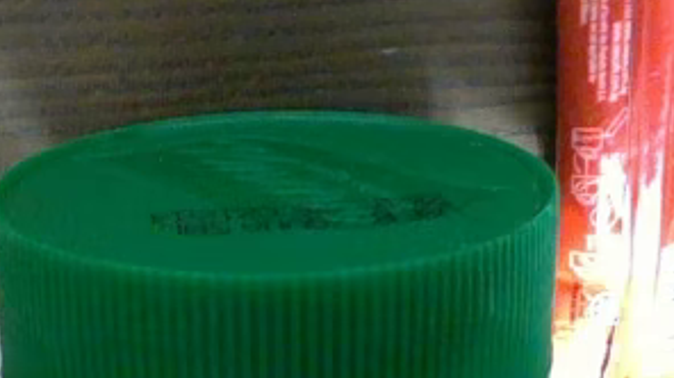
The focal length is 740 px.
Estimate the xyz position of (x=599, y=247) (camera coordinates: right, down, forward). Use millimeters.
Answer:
(44, 10, 124)

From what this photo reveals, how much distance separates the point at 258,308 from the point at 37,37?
0.237ft

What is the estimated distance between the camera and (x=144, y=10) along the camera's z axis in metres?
0.114

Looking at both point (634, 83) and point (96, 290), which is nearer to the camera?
point (96, 290)

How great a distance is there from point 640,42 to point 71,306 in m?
0.088

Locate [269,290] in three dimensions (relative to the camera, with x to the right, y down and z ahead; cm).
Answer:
(-0.6, 0.8, 6.2)

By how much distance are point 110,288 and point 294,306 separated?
0.016 metres

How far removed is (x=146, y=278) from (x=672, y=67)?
0.087 m

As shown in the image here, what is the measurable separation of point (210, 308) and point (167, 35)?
0.213ft

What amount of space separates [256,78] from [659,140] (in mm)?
65

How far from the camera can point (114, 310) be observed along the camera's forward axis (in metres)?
0.064

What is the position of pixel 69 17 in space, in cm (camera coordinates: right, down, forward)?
(-4.1, -2.6, 11.2)

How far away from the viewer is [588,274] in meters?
0.126

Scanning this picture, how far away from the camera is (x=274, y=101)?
0.397ft

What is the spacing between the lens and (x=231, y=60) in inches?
4.64

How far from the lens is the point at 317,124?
0.370 ft

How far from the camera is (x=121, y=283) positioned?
0.209ft

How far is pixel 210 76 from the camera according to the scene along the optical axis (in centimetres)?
11.8

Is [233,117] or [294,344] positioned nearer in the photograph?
[294,344]

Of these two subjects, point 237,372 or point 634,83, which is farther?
point 634,83

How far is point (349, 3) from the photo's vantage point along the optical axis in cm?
11.8
